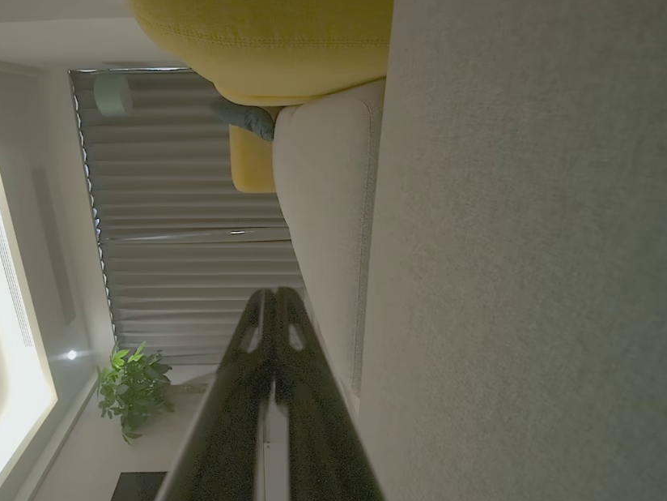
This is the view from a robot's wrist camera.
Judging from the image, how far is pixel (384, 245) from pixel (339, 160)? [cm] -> Approx. 35.4 cm
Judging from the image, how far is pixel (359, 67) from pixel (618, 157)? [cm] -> Approx. 49.0 cm
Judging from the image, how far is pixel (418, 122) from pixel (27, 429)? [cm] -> Approx. 373.2 cm
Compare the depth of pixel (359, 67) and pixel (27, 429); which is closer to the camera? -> Pixel (359, 67)
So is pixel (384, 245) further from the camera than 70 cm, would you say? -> No
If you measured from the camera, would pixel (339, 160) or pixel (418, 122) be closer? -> Pixel (418, 122)
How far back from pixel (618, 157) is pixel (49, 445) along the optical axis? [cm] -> Approx. 274.6 cm
